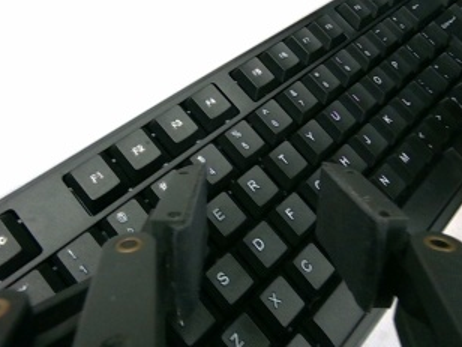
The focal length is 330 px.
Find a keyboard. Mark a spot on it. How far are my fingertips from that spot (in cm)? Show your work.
Where the fingertips would meet: pixel (264, 188), depth: about 11.4 cm
Keyboard: pixel (308, 102), depth: about 15.5 cm
Forward = object depth - fingertip depth = 15.5 - 11.4 = 4.1 cm
Right of the fingertips: about 2.4 cm
Down from the fingertips: about -3.8 cm
Straight-line distance = sqrt(forward^2 + right^2 + down^2) = sqrt(4.1^2 + 2.4^2 + (-3.8)^2) = 6.1 cm
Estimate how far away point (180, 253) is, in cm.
7.2
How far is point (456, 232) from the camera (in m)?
0.172
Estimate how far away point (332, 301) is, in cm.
12.6
